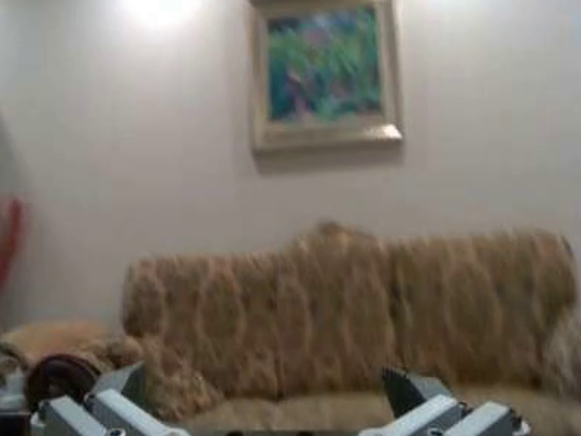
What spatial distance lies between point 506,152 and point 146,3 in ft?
6.560

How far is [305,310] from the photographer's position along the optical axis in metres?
2.141

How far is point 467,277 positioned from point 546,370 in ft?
1.267

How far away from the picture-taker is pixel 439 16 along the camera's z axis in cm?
257.9

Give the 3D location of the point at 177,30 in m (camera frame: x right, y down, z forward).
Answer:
(-0.637, -0.785, 2.598)

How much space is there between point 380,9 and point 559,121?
0.971 m

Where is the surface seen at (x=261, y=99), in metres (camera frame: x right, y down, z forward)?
(-0.166, -0.474, 2.542)

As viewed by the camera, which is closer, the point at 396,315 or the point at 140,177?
the point at 396,315

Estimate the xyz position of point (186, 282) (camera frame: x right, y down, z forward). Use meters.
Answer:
(-0.492, 0.222, 2.177)

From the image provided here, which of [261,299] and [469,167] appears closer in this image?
[261,299]

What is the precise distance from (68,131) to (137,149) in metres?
0.423

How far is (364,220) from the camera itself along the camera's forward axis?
2.500m

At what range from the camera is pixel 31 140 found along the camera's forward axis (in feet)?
8.434

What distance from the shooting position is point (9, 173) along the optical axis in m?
2.556

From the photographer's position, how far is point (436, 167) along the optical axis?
8.243ft

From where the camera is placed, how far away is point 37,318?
246.6 cm

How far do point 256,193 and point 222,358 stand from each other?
72.2 cm

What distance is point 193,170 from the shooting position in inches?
99.37

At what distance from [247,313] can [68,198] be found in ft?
3.894

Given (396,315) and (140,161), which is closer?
(396,315)

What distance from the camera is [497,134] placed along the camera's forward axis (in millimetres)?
2513
